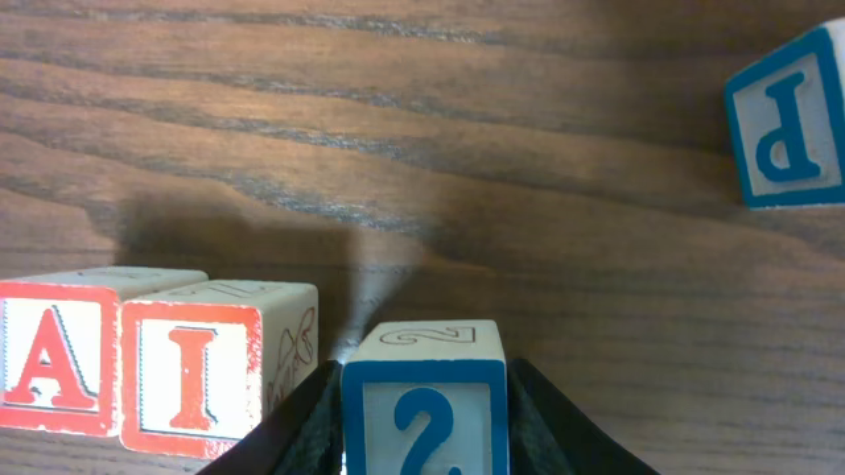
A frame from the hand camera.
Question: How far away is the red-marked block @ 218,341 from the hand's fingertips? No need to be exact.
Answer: 4 cm

